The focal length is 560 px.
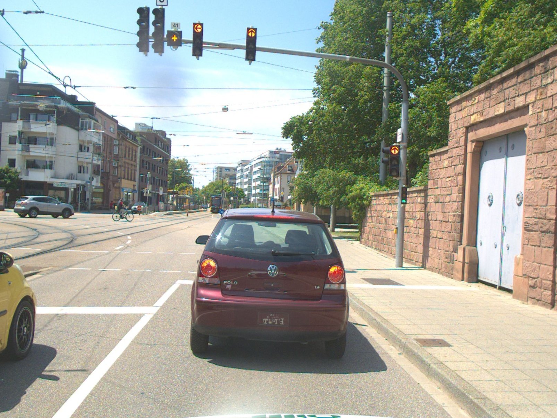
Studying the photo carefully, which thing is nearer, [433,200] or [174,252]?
[433,200]

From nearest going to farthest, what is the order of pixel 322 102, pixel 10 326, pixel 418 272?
pixel 10 326
pixel 418 272
pixel 322 102

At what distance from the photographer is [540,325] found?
7.15 metres

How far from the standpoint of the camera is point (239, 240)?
19.0ft

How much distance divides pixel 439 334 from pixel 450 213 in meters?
6.86

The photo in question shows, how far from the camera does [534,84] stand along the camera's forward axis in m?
9.49

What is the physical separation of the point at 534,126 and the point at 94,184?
244ft

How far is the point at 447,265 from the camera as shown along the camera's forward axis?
13253 mm

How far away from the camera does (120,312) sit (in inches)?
303

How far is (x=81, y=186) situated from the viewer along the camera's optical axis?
69.3m

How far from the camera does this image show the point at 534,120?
9.46m

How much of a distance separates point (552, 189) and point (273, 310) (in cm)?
564

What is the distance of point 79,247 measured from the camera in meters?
18.6

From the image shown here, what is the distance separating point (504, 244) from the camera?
11.0 meters

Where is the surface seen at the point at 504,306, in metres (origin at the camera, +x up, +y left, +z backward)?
(-1.42, -3.49, -8.75)

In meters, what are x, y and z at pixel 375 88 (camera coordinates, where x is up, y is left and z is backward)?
(5.68, -4.79, -27.94)

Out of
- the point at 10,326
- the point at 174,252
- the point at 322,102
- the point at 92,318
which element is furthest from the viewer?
the point at 322,102

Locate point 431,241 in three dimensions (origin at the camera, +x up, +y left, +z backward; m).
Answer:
(-0.80, -3.95, -14.58)

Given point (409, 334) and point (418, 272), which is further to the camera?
point (418, 272)

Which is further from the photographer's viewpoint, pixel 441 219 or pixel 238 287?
pixel 441 219

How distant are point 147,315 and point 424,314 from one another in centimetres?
380

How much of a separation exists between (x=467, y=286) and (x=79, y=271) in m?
8.03

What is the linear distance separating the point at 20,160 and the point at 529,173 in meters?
70.3
